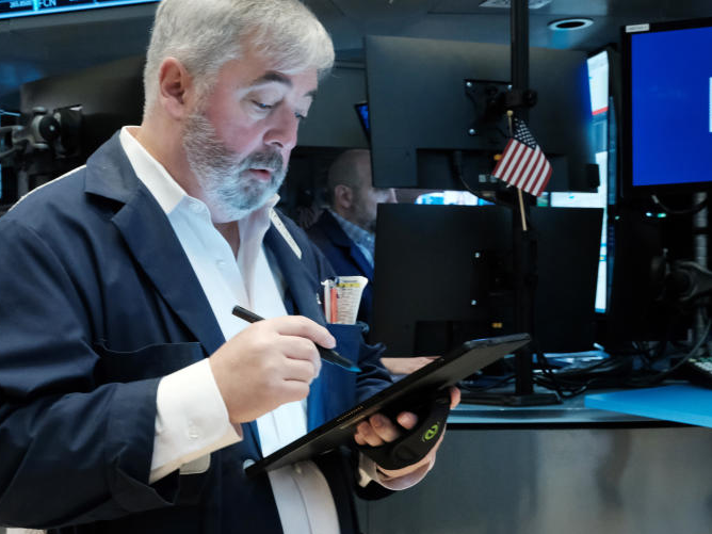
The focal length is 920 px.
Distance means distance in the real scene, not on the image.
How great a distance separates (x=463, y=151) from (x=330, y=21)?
61.9 inches

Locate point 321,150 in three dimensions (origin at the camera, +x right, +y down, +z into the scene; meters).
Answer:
(-0.13, -0.43, 3.45)

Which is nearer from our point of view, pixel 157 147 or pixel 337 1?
pixel 157 147

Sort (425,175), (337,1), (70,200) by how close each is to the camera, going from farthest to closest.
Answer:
1. (337,1)
2. (425,175)
3. (70,200)

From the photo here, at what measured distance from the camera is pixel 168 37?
113 cm

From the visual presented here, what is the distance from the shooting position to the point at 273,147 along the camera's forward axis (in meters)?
1.15

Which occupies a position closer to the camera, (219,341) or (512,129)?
(219,341)

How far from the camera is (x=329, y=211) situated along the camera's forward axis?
315 cm

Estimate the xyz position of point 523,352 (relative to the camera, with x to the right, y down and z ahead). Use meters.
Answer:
(0.37, 0.19, 2.07)

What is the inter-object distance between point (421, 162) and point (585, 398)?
0.69m

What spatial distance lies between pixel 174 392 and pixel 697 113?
1857 mm

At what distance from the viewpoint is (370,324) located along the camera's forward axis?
225cm

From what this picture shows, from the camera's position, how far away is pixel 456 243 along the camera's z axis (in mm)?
2237

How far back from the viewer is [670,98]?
94.3 inches

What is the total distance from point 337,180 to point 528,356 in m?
1.54

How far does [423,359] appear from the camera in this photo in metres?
2.27

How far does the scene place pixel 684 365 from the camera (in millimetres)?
2342

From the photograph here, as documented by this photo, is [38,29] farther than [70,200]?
Yes

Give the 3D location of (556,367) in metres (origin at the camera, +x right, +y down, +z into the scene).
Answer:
(0.58, 0.29, 2.74)

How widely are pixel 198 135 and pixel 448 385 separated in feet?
1.44

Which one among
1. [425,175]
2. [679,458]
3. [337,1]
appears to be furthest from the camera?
[337,1]

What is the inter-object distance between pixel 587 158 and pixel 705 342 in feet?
2.14

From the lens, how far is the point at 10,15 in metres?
3.74
